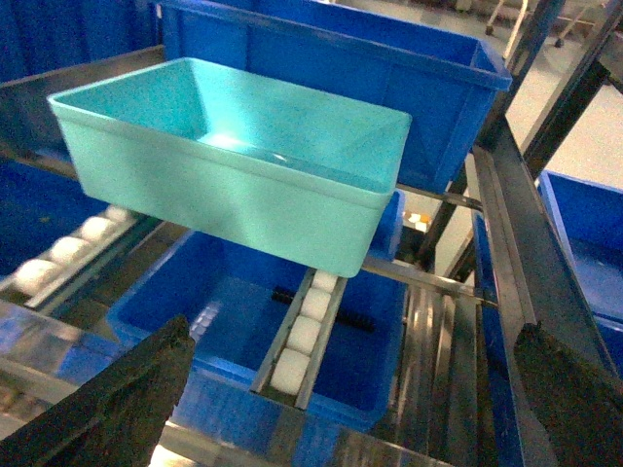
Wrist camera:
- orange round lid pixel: not in frame
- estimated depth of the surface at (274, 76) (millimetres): 549
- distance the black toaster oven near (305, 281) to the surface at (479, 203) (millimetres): not in the image
